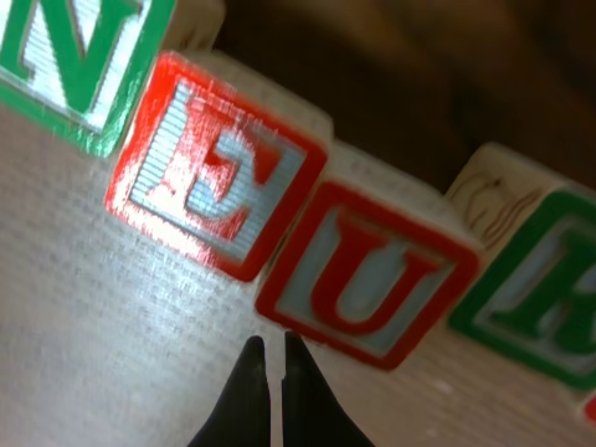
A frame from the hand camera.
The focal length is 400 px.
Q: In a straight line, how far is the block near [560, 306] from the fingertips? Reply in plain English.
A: Straight-line range from the fingertips to the block near [560, 306]: 61 mm.
